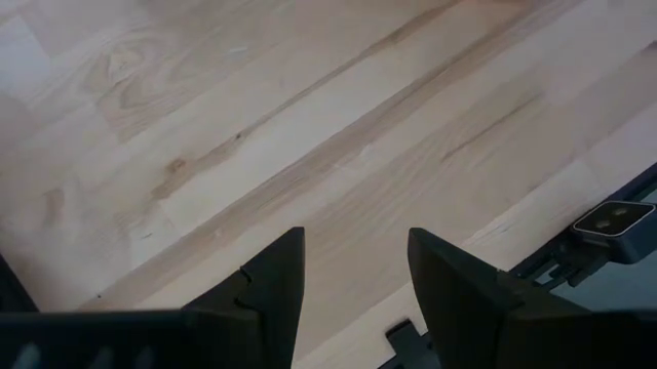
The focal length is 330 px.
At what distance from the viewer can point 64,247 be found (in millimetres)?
272

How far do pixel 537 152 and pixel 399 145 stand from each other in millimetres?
127

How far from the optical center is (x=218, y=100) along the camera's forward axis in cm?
28.6

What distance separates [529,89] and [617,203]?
12.3 cm

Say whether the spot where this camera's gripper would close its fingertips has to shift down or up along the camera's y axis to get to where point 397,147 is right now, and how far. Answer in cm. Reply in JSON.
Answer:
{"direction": "up", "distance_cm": 5.5}

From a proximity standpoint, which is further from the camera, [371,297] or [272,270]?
[371,297]

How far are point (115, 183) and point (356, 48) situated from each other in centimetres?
23.8

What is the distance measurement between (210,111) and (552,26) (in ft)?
1.06

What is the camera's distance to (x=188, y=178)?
0.28 meters

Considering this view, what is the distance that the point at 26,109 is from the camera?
0.28 metres

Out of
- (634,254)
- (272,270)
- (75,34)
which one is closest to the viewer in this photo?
(272,270)

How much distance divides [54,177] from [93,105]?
0.226 feet

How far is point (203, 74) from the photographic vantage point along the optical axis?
28.6 cm

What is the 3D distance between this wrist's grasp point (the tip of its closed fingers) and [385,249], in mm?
185

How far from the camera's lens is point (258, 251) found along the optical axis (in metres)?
0.28

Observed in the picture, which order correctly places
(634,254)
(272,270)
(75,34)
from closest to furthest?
(272,270), (634,254), (75,34)

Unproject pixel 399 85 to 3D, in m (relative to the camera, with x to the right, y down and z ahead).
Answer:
(0.061, -0.091, 0.295)

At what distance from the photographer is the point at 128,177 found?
0.28 metres

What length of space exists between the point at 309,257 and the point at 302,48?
0.18m

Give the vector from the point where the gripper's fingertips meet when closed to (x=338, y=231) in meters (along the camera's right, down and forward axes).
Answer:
(-0.004, 0.018, 0.176)

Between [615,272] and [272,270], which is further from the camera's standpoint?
[615,272]

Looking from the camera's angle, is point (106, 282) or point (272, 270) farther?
point (106, 282)

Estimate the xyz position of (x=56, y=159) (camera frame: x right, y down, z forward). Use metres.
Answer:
(-0.230, -0.024, 0.276)

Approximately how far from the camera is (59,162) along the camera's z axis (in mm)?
276

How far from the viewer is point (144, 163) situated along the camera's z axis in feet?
0.92

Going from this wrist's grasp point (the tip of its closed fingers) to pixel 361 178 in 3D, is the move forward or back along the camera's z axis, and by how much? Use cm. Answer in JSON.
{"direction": "forward", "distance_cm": 18.0}

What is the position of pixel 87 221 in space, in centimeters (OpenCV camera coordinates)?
(-20.3, 2.9, 27.4)
